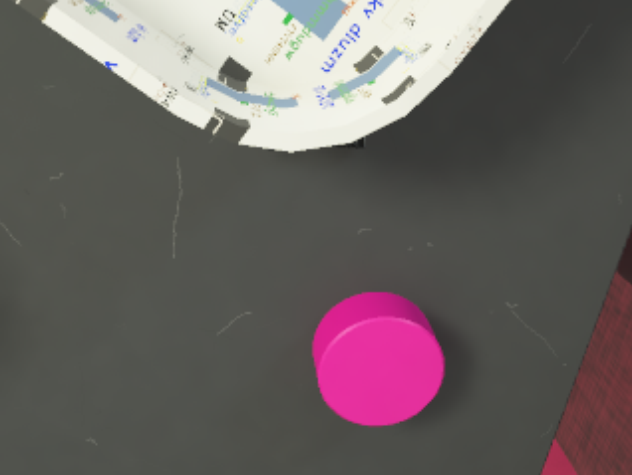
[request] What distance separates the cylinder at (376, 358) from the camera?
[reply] About 30.2cm.
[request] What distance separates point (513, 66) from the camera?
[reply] About 28.9cm.
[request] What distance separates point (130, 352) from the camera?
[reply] About 31.8cm.
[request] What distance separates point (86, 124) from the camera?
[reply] About 28.1cm.
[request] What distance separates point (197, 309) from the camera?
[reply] About 31.3cm.
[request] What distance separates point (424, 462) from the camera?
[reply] About 35.3cm.
